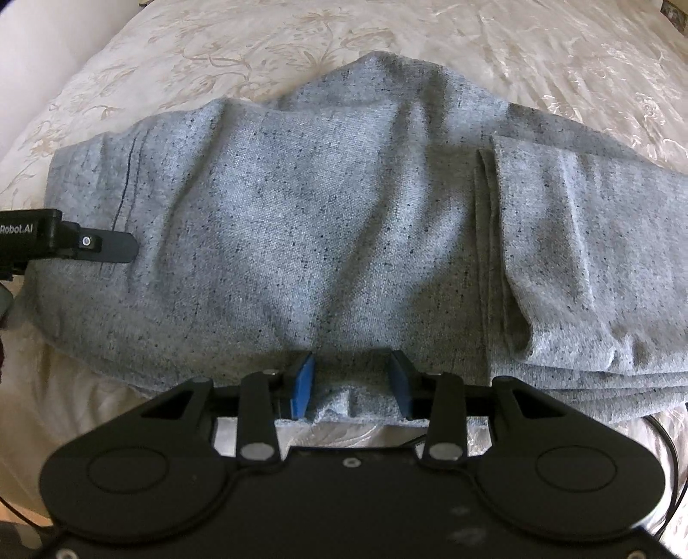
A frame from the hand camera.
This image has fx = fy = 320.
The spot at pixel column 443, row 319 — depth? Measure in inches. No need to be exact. 5 inches.
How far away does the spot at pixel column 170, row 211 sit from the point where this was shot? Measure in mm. 153 millimetres.
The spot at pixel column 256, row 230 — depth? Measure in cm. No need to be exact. 14 centimetres.
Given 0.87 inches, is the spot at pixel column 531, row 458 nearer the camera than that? No.
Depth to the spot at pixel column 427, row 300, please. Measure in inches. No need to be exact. 5 inches.
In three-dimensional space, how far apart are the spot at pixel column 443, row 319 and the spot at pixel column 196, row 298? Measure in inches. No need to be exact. 4 inches.
